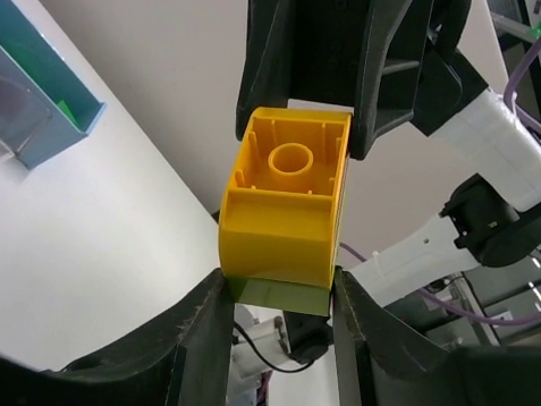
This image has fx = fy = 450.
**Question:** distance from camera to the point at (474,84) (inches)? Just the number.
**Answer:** 12.5

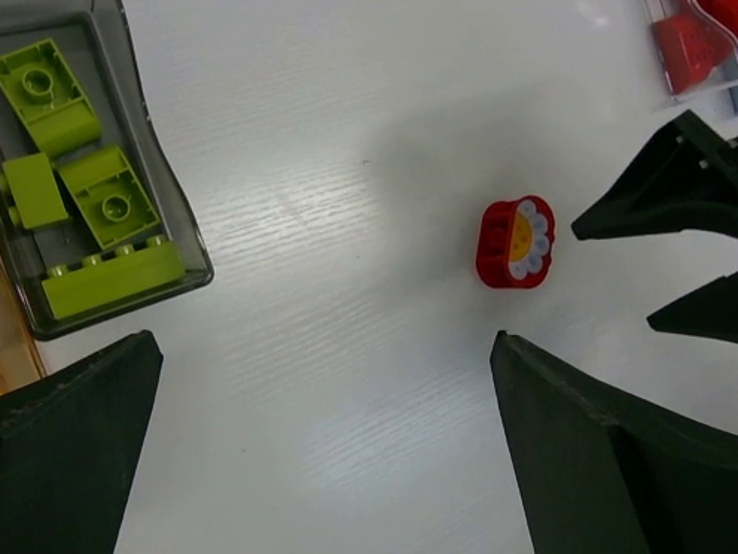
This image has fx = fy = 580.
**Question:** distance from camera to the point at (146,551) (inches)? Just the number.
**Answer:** 12.2

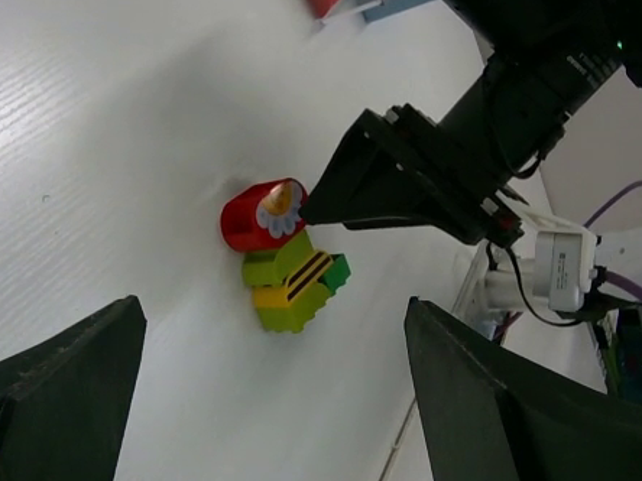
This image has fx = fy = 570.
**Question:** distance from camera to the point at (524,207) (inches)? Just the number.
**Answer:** 13.3

